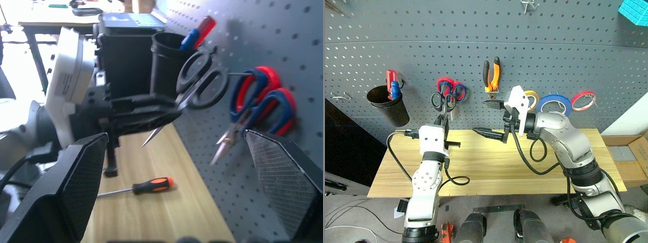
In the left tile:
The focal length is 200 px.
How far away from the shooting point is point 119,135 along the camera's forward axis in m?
0.20

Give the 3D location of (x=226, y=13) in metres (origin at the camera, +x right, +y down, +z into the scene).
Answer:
(0.106, -0.166, 0.309)

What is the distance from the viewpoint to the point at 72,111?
164 millimetres

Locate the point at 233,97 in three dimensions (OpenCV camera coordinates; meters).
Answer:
(0.107, -0.032, 0.287)

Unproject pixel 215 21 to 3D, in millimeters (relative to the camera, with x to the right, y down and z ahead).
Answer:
(90, -157, 316)

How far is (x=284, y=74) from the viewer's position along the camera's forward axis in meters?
0.22

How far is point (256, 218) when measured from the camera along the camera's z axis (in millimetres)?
290

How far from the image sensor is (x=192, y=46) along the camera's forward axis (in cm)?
32.8

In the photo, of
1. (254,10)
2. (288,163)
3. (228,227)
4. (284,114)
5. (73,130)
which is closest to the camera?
(288,163)

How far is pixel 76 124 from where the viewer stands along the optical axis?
0.576ft

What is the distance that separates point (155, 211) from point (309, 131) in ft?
0.95

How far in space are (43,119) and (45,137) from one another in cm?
1.7

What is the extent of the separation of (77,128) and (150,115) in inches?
2.73

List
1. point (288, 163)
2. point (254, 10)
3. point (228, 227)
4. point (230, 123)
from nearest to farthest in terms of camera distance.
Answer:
point (288, 163)
point (254, 10)
point (230, 123)
point (228, 227)

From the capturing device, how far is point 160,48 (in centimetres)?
33.1

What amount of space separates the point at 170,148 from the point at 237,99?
0.28m

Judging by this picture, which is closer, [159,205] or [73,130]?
[73,130]

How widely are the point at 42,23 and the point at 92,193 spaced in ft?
3.47

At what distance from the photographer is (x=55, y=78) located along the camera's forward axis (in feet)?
0.44

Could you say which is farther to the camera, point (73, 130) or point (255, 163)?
point (73, 130)

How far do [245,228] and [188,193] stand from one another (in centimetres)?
13.0

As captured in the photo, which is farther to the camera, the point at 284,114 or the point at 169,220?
the point at 169,220

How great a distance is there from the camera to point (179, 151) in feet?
1.72
